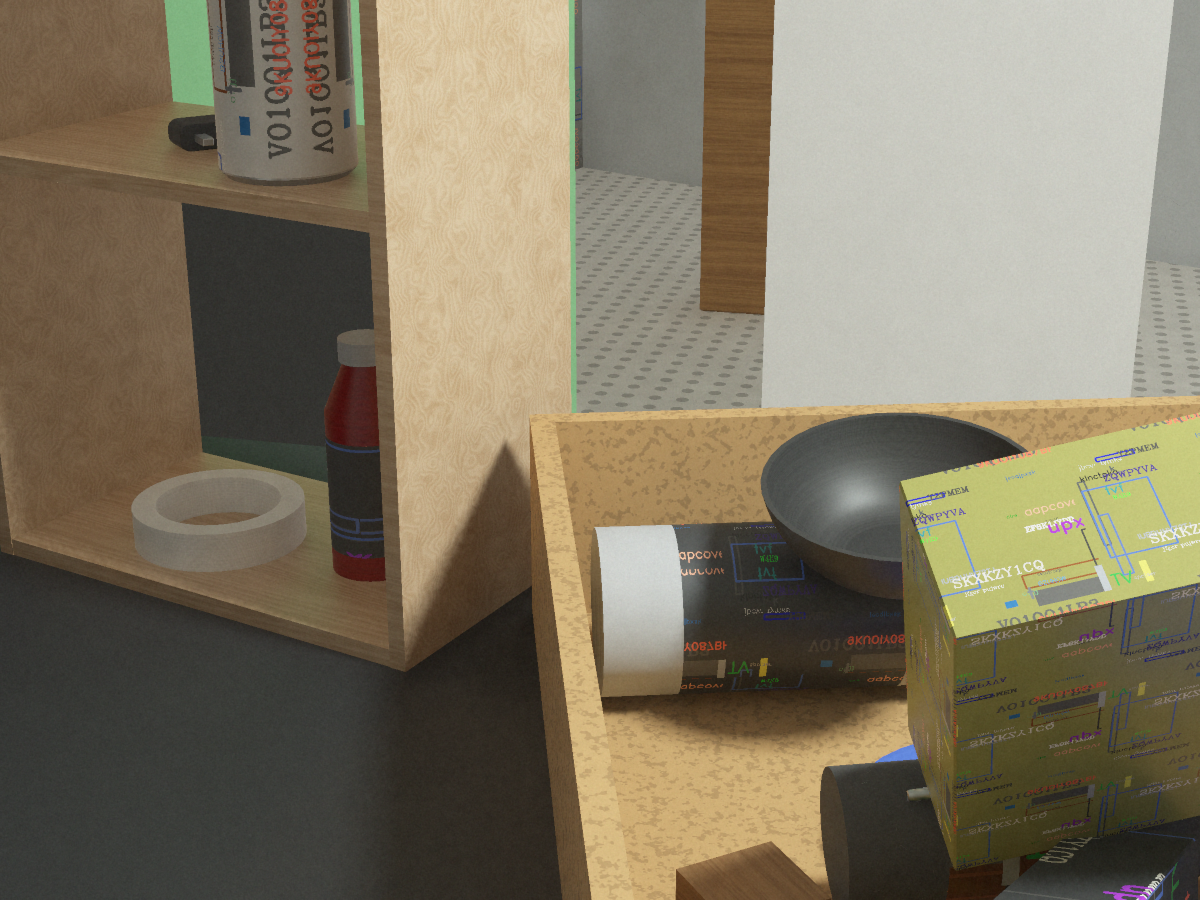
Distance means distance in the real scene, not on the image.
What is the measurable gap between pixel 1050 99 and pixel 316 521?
3.718ft

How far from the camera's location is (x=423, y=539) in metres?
0.989

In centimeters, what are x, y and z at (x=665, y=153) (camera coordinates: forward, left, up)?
(472.6, -16.8, 75.9)

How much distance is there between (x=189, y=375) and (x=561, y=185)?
1.123 ft

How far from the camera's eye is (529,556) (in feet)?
3.577

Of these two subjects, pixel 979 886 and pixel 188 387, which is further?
pixel 188 387

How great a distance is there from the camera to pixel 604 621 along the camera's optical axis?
0.916 meters

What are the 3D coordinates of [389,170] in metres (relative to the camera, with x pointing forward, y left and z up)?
(0.902, 0.103, 0.137)

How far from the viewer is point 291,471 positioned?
4.163 ft

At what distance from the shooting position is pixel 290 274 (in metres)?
2.236

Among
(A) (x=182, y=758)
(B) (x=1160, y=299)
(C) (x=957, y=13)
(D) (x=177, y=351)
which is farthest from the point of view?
(B) (x=1160, y=299)

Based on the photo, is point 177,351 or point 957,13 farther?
point 957,13

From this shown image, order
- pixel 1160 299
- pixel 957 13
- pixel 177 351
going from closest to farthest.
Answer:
1. pixel 177 351
2. pixel 957 13
3. pixel 1160 299

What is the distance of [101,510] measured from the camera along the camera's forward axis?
1179mm

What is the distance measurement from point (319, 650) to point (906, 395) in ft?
4.059

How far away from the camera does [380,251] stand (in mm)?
915

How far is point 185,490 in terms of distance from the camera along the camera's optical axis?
115.9 cm

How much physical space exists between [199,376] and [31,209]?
1.226 meters

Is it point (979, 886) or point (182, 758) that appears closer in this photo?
point (979, 886)

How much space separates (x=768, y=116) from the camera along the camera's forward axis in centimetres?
351.1

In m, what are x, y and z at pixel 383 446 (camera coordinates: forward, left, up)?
(0.955, 0.112, 0.002)

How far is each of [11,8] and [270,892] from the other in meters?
0.549

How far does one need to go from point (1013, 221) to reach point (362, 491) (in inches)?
46.26
